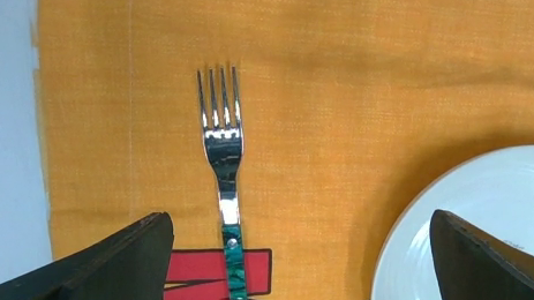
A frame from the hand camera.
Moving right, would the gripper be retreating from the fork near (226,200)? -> Yes.
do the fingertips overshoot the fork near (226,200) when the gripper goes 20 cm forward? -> Yes.
